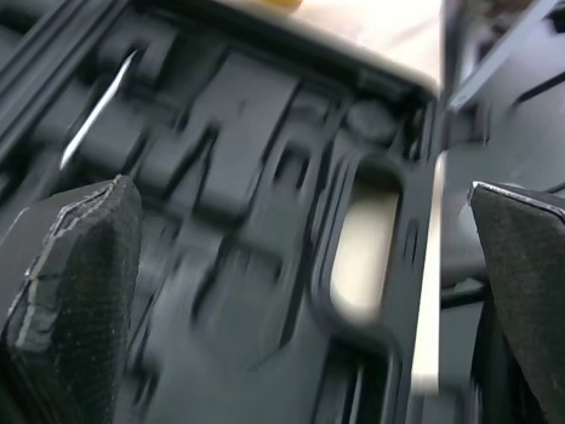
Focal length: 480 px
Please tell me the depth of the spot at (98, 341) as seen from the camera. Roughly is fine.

Looks like 7 cm.

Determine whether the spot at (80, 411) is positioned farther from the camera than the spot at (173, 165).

Nope

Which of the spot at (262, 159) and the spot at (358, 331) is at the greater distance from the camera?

It's the spot at (262, 159).

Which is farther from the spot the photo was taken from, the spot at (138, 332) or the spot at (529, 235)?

Probably the spot at (138, 332).

